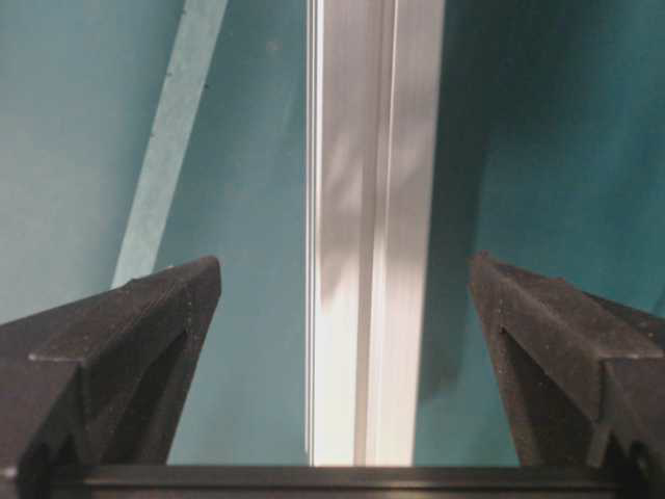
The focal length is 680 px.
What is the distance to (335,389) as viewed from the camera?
18.7 centimetres

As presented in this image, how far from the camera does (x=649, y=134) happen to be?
22.9 cm

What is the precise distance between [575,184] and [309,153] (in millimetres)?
93

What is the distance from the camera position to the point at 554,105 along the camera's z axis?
0.734ft

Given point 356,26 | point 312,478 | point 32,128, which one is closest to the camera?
point 312,478

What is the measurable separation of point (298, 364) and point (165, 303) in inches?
5.24

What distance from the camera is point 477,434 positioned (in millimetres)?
269

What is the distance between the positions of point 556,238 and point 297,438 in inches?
4.79

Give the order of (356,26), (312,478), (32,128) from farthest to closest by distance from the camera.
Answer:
1. (32,128)
2. (356,26)
3. (312,478)

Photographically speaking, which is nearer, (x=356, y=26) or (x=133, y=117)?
(x=356, y=26)

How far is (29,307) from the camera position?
0.229 metres

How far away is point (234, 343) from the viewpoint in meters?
0.243

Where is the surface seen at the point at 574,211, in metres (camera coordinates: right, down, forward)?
(0.086, -0.017, 0.237)

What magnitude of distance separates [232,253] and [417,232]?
0.081 m

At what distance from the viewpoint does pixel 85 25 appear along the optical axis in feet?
0.650

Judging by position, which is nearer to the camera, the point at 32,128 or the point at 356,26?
the point at 356,26

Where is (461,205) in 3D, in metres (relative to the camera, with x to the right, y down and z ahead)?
(0.046, -0.018, 0.233)

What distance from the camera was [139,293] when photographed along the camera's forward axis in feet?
0.393

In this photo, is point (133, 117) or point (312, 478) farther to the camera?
point (133, 117)

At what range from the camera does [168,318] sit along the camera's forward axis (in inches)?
4.80

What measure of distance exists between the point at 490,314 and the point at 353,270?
4.1cm

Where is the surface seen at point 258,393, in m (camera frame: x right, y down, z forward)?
(-0.026, 0.050, 0.251)
